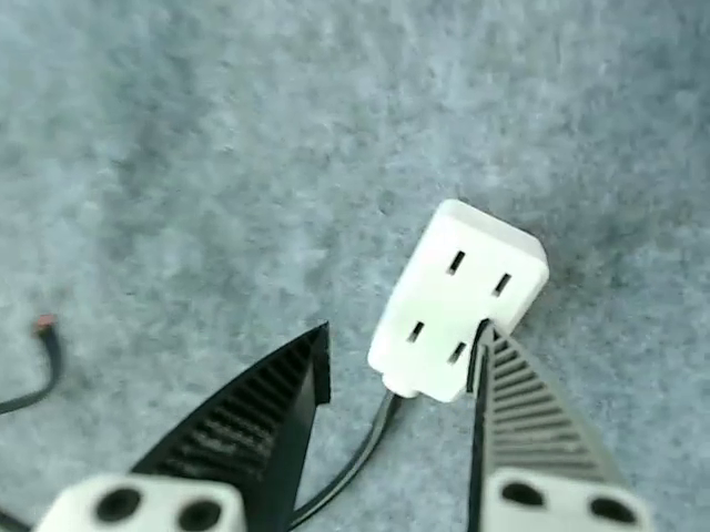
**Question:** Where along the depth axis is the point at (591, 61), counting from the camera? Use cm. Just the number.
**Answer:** 12.0

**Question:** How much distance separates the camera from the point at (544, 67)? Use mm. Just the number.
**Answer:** 122

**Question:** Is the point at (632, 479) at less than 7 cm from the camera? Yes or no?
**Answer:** no

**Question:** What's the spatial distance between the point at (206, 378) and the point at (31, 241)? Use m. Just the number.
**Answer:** 0.073

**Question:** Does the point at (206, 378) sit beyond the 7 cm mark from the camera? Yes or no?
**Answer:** yes

